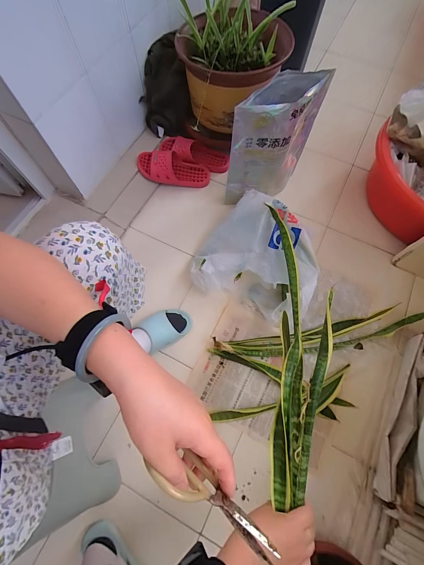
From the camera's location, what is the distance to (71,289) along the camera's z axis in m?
0.28

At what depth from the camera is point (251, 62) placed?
746 mm

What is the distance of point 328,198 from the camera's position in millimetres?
924

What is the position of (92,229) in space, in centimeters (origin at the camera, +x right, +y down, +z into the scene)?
(-16.1, -7.1, 36.0)

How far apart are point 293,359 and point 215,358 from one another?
281 mm

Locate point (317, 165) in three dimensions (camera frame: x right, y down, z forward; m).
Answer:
(0.360, -0.398, 0.908)

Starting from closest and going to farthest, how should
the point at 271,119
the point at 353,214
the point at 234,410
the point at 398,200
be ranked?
the point at 271,119, the point at 234,410, the point at 398,200, the point at 353,214

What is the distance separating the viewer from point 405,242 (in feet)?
2.67

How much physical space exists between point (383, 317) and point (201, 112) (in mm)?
810

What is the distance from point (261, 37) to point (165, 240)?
2.050ft

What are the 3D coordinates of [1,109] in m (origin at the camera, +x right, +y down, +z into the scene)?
(-0.484, -0.398, 0.607)

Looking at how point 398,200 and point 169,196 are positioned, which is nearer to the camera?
point 398,200

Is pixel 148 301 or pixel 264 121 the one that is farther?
pixel 148 301

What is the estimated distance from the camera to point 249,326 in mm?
773

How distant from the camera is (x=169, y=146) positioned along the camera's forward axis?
0.93 m

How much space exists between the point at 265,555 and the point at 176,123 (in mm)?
1034

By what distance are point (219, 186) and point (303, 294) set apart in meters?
0.49

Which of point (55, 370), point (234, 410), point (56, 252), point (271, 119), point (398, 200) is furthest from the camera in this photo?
point (398, 200)

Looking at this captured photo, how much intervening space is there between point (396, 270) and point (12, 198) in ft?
4.12

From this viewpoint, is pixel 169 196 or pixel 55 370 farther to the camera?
pixel 169 196

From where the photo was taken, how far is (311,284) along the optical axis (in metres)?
0.70

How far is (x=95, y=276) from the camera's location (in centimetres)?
35.2

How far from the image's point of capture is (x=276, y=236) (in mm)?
788
